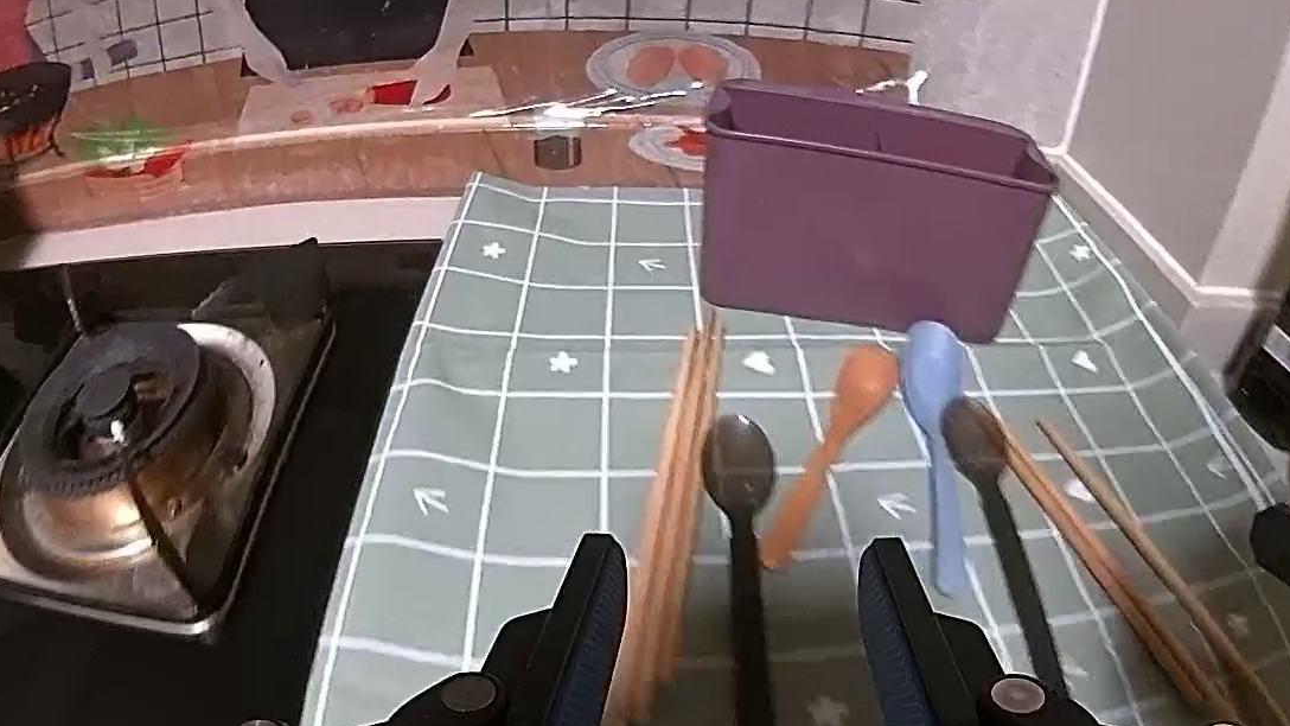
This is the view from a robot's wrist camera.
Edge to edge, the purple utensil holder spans 17.8 cm.
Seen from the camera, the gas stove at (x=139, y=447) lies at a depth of 23.5 cm.
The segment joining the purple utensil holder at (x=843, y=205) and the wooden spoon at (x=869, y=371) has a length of 8.6 cm.
